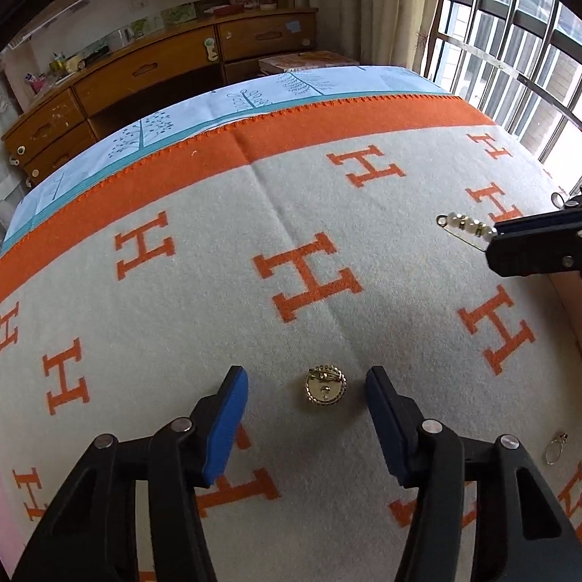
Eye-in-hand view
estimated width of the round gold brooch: 19 mm
